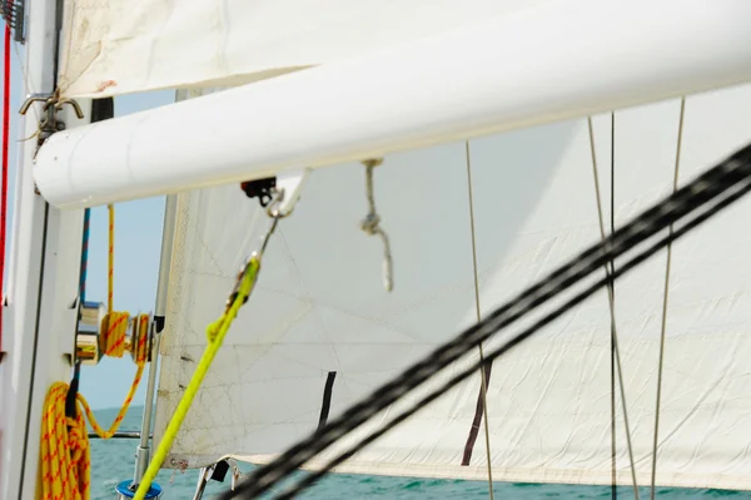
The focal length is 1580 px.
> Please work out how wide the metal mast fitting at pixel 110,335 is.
0.10 m
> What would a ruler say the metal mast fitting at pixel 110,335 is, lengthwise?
0.14 m
